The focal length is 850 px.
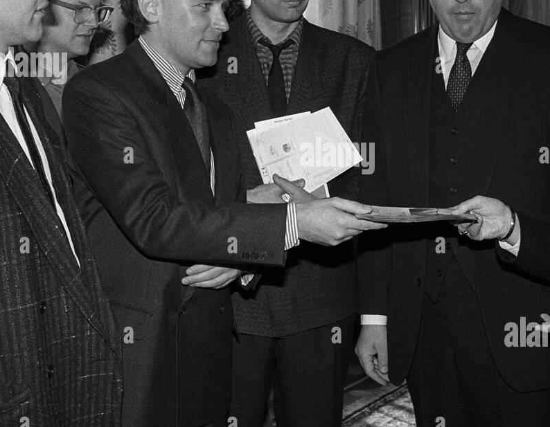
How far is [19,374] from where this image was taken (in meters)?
1.74

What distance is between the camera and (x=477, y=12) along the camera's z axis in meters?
2.38

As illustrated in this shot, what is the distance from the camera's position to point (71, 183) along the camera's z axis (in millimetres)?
2087

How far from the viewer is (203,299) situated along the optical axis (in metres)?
2.30

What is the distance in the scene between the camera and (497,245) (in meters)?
2.24

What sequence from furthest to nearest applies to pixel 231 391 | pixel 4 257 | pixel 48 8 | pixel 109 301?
pixel 48 8 > pixel 231 391 > pixel 109 301 > pixel 4 257

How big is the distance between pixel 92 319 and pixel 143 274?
0.37m

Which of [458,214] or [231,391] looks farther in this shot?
[231,391]

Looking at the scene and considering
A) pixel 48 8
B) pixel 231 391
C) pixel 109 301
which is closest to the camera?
pixel 109 301

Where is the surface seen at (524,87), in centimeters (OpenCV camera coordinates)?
(70, -35, 232)

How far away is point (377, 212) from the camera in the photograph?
204 centimetres

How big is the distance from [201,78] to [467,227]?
1061mm

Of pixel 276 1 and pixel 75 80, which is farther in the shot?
pixel 276 1

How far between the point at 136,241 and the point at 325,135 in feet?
2.40

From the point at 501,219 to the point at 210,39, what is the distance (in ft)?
3.13

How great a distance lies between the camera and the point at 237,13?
291 centimetres

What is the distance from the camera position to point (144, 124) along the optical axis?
7.39 ft

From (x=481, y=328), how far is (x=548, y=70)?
743 mm

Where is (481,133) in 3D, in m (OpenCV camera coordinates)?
(0.58, -0.22, 2.33)

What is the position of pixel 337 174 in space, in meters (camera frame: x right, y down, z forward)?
(0.19, -0.12, 2.58)

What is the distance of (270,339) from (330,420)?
1.07 feet

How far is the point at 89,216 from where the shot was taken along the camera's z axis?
232 cm

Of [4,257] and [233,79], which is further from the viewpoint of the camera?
[233,79]
